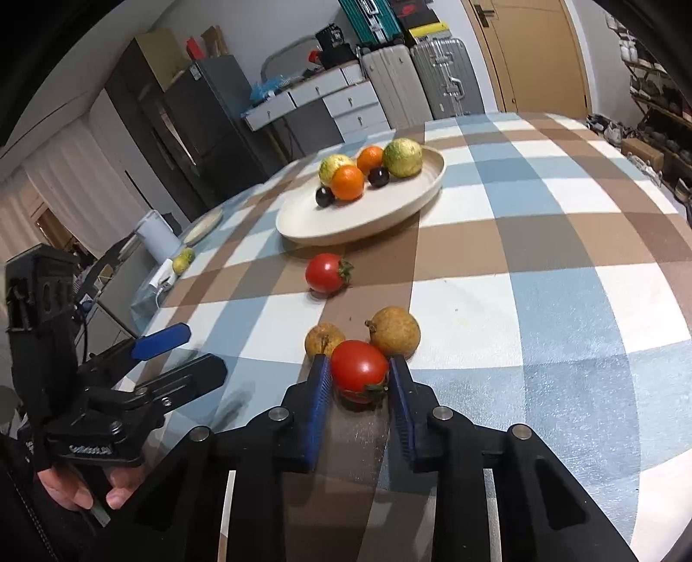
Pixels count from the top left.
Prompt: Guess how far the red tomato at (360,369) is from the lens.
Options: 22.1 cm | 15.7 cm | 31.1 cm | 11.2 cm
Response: 11.2 cm

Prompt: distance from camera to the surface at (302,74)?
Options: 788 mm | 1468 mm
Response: 1468 mm

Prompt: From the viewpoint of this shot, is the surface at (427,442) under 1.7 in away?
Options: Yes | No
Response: No

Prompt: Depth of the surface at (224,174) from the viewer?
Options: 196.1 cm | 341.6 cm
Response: 196.1 cm

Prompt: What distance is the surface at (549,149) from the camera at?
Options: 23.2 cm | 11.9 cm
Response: 23.2 cm

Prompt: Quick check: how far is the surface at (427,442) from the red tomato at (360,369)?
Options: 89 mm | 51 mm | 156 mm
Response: 51 mm

